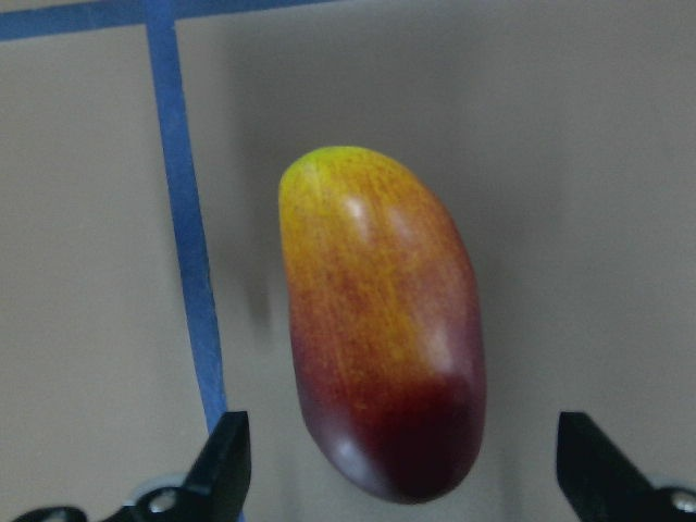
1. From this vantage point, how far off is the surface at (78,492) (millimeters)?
239 millimeters.
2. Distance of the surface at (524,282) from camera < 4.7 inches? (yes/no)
No.
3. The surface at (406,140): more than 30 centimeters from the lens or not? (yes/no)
No.
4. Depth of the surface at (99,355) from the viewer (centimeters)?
22.4 centimeters.
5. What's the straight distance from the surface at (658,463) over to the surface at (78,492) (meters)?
0.271 meters.
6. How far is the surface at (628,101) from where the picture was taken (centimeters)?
20.0 centimeters.
